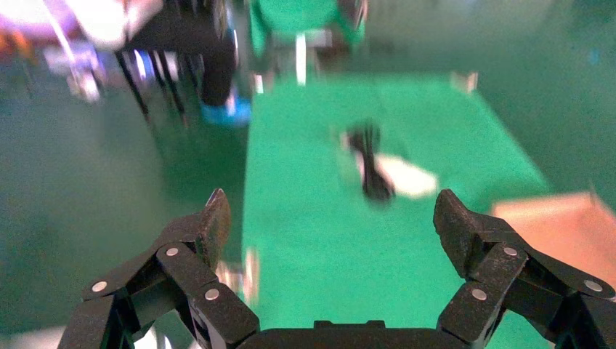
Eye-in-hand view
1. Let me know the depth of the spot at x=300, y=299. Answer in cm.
About 41.0 centimetres.
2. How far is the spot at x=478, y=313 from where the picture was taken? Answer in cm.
About 7.3 centimetres.
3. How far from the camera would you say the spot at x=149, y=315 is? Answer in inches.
About 3.8 inches.
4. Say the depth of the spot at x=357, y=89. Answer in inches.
About 27.6 inches.
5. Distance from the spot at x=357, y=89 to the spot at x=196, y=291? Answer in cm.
About 67.1 centimetres.
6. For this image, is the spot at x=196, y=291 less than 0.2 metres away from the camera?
Yes.
